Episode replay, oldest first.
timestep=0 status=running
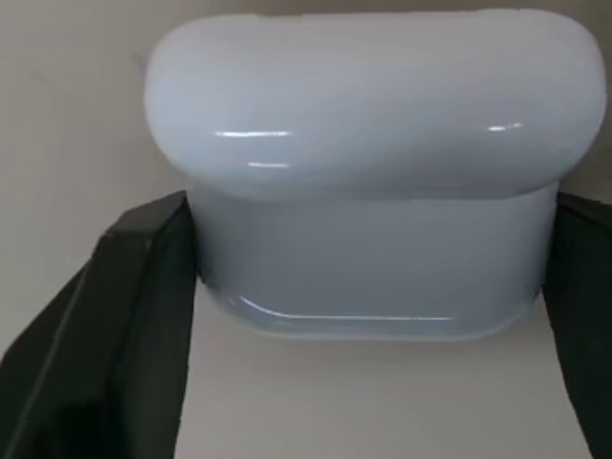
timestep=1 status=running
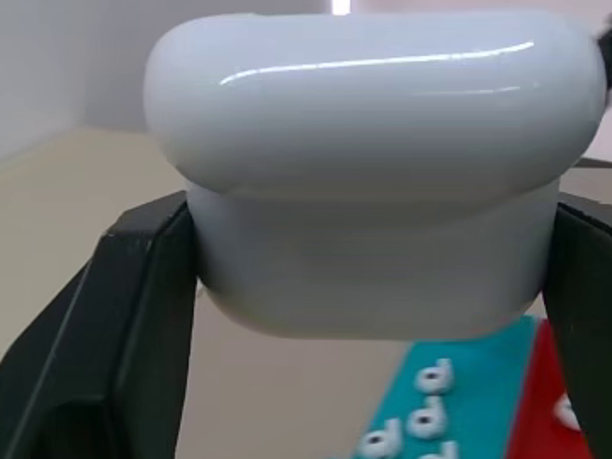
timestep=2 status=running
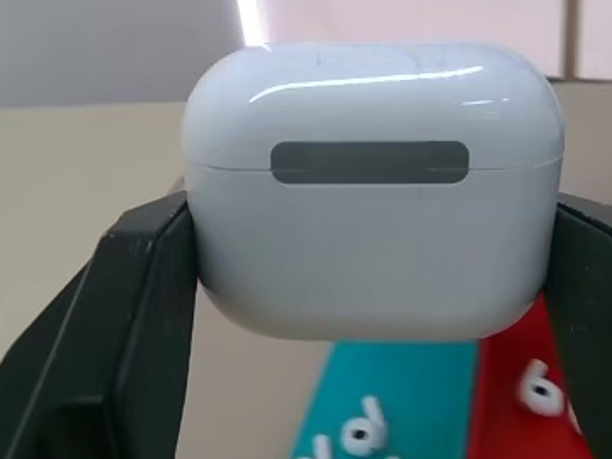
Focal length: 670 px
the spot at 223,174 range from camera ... 86mm
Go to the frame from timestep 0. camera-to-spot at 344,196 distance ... 77mm
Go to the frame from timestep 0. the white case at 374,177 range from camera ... 73mm
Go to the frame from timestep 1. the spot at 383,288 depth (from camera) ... 92mm
